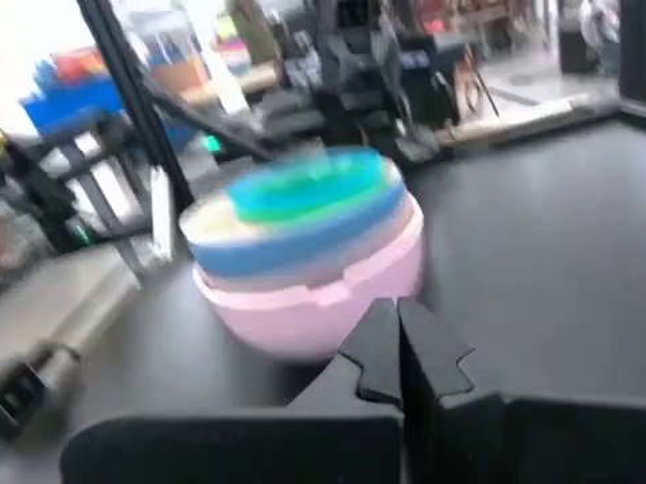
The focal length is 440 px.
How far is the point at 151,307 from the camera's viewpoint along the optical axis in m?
0.494

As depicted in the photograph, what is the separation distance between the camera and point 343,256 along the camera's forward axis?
0.280m

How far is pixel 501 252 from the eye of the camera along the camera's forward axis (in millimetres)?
402

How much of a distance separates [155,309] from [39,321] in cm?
16.4

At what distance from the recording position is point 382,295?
0.978 feet

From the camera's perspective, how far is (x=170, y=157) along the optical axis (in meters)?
0.733

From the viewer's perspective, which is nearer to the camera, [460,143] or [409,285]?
[409,285]

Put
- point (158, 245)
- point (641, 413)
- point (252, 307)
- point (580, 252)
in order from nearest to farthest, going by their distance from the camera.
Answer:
point (641, 413) → point (252, 307) → point (580, 252) → point (158, 245)

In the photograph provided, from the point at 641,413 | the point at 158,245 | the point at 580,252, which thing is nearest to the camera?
the point at 641,413

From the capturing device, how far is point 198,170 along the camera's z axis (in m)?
0.812

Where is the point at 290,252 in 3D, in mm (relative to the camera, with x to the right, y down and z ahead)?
(-20, 6, 270)

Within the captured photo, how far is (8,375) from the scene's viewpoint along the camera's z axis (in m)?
0.379

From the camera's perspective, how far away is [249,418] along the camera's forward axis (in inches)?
1.36

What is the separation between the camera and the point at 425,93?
0.589 metres

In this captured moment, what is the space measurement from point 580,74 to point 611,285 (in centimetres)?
435.0

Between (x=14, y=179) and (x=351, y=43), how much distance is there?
2.059 ft

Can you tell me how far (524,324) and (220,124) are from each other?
0.731 meters

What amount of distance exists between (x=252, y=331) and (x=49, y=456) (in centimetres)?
18.7

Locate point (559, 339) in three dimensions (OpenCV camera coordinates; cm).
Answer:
(16.2, 6.7, 29.1)

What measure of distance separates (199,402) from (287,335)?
0.100 metres

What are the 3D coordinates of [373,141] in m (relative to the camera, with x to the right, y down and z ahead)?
(0.079, -0.155, 0.673)

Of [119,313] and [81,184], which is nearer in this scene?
[119,313]

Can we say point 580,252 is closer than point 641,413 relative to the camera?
No
